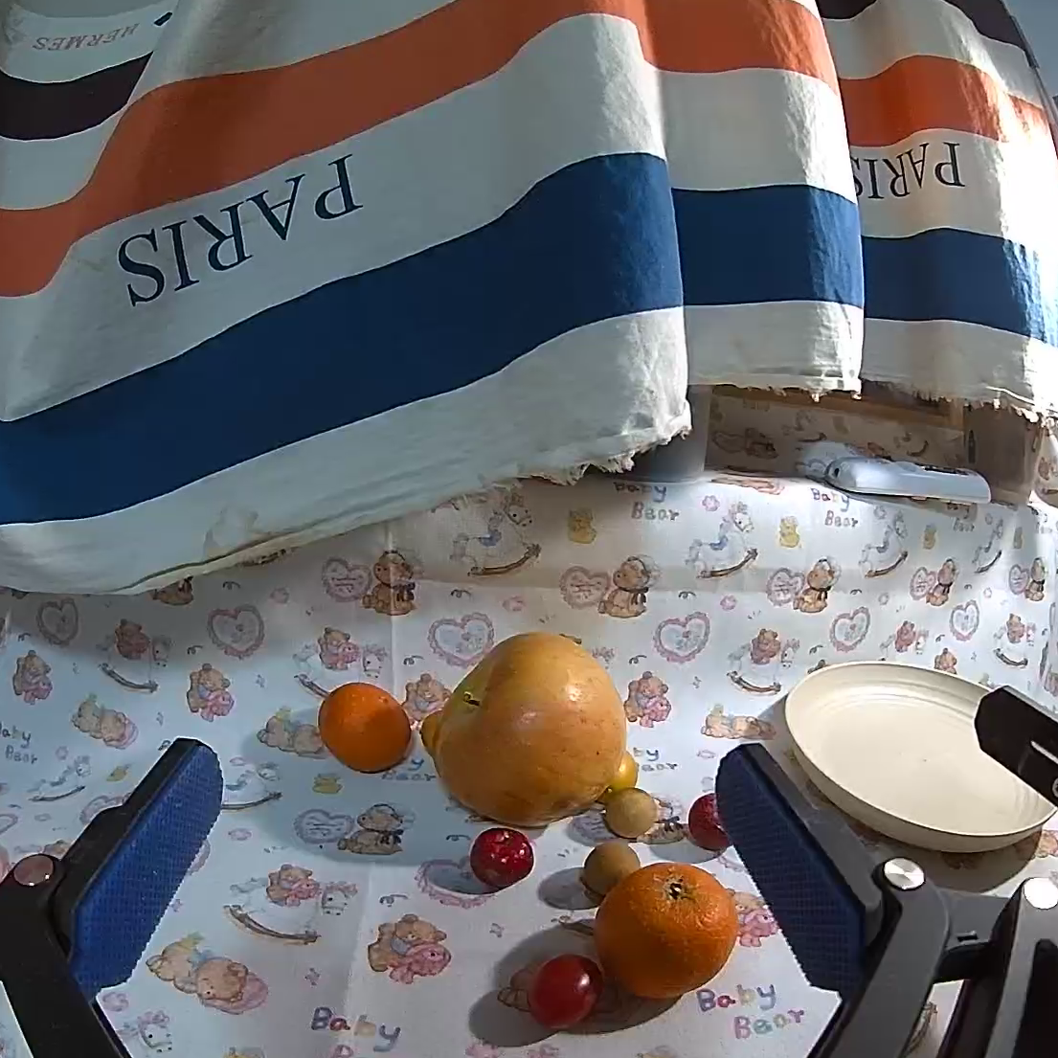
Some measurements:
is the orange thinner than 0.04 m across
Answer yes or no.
No.
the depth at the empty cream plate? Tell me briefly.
0.266 m, roughly.
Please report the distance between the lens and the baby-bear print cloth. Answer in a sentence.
The baby-bear print cloth sits about 0.149 m away.
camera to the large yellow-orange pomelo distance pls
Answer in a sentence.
Its depth is about 0.220 m.
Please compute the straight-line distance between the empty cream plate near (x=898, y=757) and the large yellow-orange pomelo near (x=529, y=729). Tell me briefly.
Approximately 0.241 m.
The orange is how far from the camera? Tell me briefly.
About 0.290 m from the camera.
